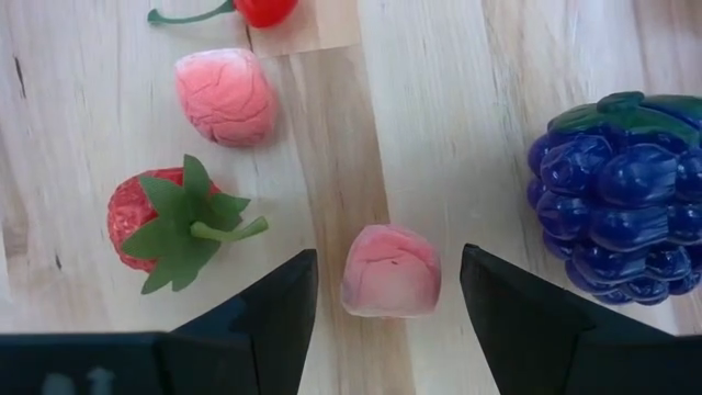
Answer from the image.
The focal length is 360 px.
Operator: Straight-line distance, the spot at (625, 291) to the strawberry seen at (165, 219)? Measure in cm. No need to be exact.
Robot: 13 centimetres
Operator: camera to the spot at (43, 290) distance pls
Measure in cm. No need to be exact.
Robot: 12 centimetres
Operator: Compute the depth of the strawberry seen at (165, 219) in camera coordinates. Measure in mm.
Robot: 92 millimetres
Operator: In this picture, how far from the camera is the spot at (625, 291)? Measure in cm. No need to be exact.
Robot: 10 centimetres
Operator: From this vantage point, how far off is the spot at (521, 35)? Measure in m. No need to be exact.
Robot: 0.12 metres
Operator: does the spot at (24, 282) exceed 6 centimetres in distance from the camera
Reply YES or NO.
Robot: YES
